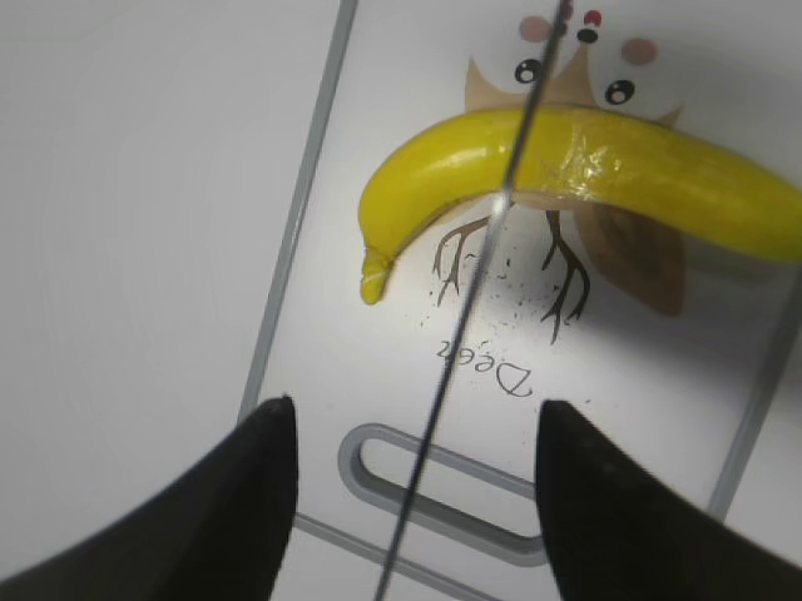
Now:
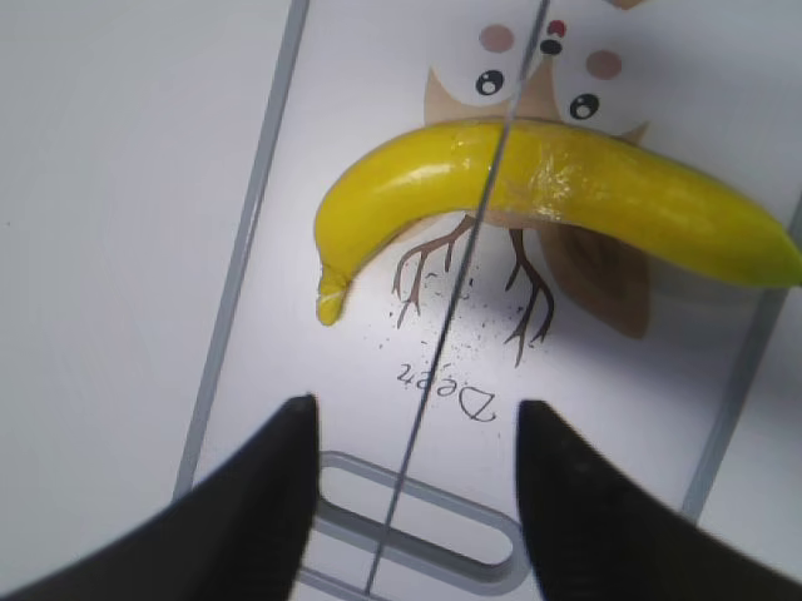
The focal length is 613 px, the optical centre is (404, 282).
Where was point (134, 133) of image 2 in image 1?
[195, 125]
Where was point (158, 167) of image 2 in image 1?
[216, 157]
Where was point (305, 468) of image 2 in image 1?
on the gripper
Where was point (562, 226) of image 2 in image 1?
[595, 205]
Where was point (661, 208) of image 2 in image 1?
[692, 186]
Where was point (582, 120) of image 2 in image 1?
[617, 105]
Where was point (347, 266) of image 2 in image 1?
[389, 247]
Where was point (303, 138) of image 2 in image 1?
[350, 127]
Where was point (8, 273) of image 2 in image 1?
[80, 256]
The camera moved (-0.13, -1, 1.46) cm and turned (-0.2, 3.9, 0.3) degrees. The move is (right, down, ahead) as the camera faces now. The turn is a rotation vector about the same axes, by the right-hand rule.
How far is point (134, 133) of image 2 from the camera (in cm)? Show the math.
Same point in image 1: (195, 125)
Lens distortion: small
With the camera's turn undone = (195, 125) rotated by (0.2, -3.9, -0.3) degrees = (146, 120)
Shift in y = 120 - 133 = -13 px
Pixels from centre = 120 - 282 = -162 px
Depth = (focal length * move down - pixels from centre * move ahead) / shift = (613 * (-1) - (-162) * 1.46) / (-13) = (-613 - (-236.52)) / (-13) = -376.48 / (-13) = 29.0 cm
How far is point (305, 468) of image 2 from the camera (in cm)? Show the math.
Same point in image 1: it moves with the camera, so can't triangulate
Depth ~ 10.9 cm
